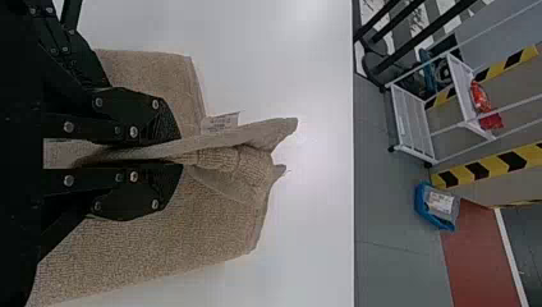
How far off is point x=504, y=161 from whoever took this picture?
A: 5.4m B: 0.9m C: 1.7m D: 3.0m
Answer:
C
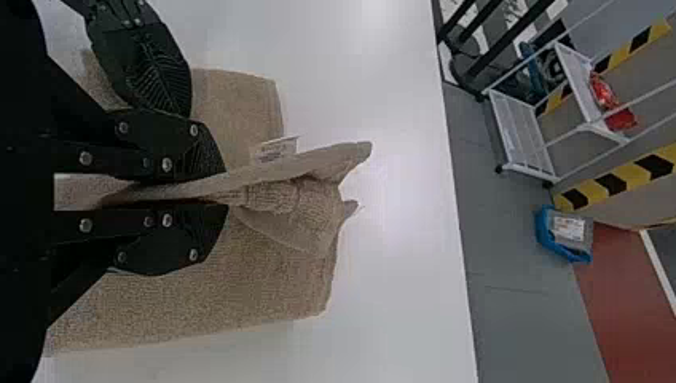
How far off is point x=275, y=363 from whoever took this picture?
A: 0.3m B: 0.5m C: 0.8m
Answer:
A
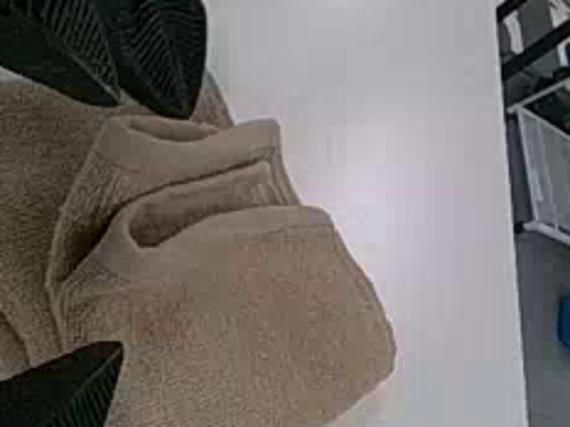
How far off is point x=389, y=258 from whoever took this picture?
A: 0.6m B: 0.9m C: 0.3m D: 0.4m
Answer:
D
